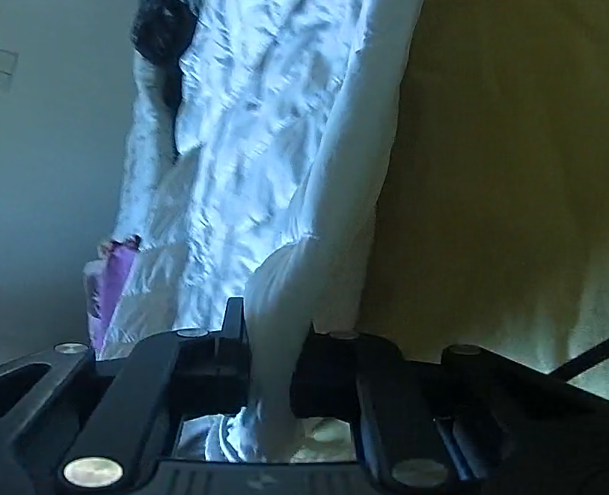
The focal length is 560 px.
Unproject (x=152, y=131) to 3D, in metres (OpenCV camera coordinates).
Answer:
(-0.339, -0.256, 1.192)

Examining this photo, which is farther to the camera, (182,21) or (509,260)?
(182,21)

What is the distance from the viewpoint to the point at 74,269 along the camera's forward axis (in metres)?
2.310

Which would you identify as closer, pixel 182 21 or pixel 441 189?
pixel 441 189

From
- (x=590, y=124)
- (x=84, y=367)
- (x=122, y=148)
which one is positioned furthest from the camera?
(x=122, y=148)

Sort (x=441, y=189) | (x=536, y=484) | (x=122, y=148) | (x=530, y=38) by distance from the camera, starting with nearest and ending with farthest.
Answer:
(x=536, y=484) → (x=530, y=38) → (x=441, y=189) → (x=122, y=148)

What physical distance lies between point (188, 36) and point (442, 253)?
113.6cm

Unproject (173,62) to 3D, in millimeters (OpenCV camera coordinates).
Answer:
(-302, -427, 1220)

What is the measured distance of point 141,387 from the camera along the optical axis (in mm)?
76

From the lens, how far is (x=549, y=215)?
153 mm

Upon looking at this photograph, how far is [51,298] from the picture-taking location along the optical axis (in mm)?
2302

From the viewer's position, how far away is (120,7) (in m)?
2.102

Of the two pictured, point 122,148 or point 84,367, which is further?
point 122,148

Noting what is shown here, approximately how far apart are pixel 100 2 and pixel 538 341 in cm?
237.3

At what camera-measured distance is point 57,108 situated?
2124mm

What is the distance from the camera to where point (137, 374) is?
80mm

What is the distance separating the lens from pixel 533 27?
170mm

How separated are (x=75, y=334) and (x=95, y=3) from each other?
4.828ft

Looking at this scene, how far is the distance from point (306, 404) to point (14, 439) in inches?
1.97

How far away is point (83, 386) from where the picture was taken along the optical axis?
0.260 feet

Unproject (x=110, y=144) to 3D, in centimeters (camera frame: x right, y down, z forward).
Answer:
(-82.1, -42.9, 223.4)

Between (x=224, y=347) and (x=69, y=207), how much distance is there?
2.363m

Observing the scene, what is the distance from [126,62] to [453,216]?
2264mm
